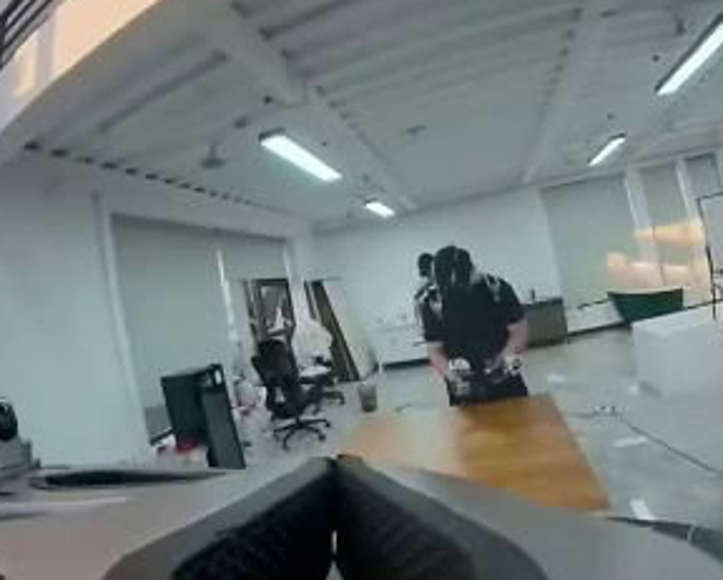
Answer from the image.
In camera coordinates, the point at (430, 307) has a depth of 7 ft.
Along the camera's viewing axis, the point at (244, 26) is 5 ft out.
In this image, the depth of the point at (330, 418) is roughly 15 ft.
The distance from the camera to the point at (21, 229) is 7 ft.
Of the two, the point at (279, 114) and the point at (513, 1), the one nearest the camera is the point at (513, 1).
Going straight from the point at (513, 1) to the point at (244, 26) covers 5 ft.
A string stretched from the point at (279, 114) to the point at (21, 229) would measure 7 ft.
